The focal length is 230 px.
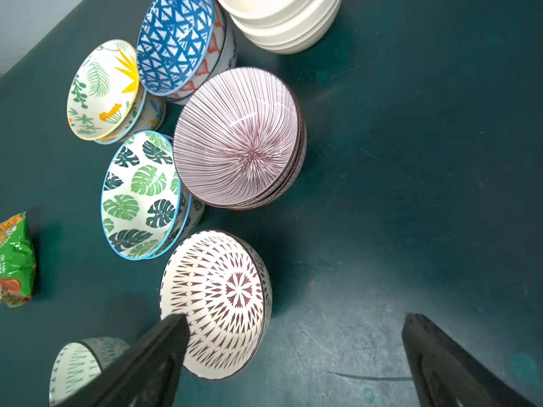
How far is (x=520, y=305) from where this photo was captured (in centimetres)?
15.5

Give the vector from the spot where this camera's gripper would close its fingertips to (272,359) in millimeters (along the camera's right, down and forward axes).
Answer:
(-6, 97, 137)

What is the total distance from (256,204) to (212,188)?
0.05 m

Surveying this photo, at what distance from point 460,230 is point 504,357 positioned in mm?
88

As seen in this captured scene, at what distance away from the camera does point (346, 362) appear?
20.2cm

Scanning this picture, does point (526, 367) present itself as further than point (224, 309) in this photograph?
No

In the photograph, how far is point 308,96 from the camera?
0.25 m

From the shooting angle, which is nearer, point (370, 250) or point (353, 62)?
point (370, 250)

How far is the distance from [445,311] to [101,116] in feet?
1.45

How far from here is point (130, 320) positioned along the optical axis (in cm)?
32.4

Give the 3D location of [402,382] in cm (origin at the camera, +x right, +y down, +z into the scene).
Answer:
(10.8, 13.7, 18.2)

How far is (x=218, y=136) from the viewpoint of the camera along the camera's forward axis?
24.0 centimetres

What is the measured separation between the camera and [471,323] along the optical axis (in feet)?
0.55

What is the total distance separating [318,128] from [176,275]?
203mm

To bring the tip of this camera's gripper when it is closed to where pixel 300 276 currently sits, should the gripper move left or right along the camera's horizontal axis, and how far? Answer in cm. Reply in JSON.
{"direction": "right", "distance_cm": 2.2}

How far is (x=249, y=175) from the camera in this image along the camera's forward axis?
0.23 meters

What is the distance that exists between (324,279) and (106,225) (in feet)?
0.78

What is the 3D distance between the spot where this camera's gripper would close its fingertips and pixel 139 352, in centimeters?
5.3

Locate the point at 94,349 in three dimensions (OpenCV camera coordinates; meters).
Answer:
(-0.185, 0.144, 0.256)

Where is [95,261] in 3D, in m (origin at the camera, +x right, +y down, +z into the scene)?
(-0.269, 0.083, 0.371)

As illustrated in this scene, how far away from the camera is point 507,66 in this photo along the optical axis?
17.2cm

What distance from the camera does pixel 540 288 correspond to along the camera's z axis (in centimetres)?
15.1

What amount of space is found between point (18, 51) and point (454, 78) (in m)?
0.90

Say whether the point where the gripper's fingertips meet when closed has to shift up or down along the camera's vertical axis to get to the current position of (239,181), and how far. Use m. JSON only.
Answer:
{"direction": "up", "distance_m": 0.070}

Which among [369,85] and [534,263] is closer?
[534,263]
